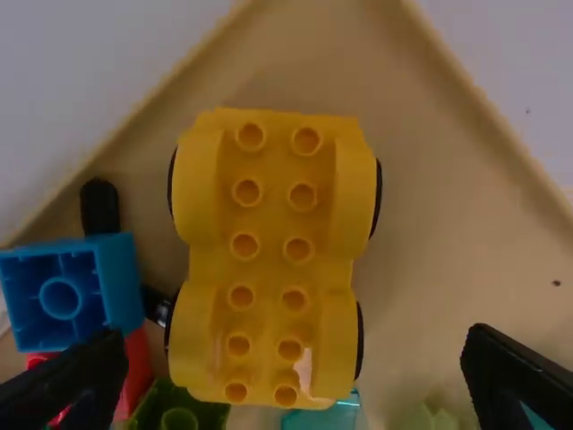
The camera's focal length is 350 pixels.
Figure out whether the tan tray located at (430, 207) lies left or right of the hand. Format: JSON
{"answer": "right"}
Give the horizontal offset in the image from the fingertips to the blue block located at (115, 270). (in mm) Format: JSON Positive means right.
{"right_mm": -57}
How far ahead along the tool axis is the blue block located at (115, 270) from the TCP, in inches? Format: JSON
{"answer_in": 0.9}
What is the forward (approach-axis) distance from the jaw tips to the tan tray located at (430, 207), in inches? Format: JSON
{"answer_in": 1.8}
